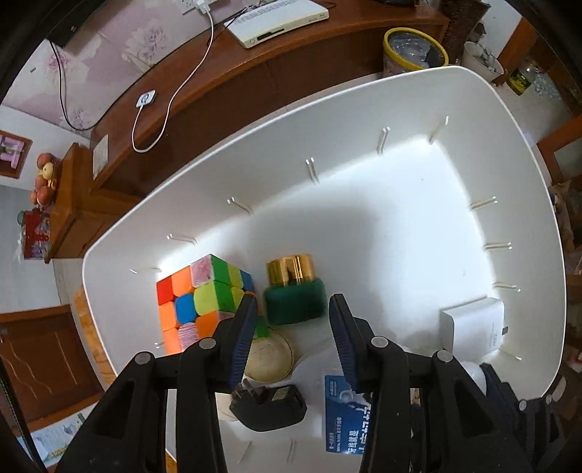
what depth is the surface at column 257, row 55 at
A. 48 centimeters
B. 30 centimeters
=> A
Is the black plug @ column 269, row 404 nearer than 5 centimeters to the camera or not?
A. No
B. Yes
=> A
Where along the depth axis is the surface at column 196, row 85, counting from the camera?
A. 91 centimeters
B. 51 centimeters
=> B
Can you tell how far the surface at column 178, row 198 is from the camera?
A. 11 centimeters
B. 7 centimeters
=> A
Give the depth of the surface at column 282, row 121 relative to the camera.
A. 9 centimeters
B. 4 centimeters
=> A
